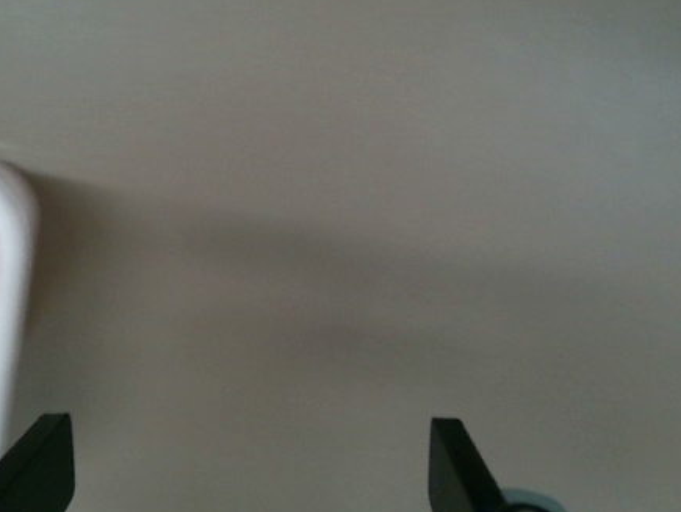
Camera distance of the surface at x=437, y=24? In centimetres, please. 50.7 cm
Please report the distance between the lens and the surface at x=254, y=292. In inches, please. 21.0 in
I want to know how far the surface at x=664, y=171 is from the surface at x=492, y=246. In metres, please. 0.185 m
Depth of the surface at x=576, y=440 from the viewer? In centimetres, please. 65.3 cm
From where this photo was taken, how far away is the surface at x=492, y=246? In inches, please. 22.6 in
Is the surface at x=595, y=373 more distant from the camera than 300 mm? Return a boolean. True
